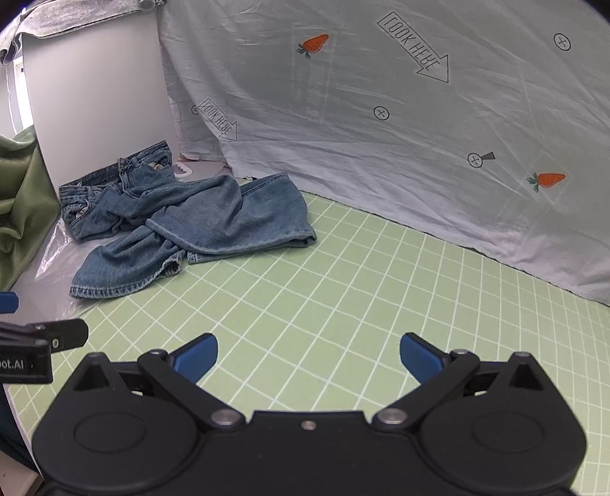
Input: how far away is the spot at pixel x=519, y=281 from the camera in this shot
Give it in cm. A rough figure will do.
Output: around 41cm
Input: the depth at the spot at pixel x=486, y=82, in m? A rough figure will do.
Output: around 0.31m
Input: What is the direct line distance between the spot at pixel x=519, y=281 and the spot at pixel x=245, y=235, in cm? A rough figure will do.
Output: around 48cm
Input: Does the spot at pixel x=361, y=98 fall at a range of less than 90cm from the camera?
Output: yes
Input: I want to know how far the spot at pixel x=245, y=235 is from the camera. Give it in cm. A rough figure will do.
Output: around 44cm
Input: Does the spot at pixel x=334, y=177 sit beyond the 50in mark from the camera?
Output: no
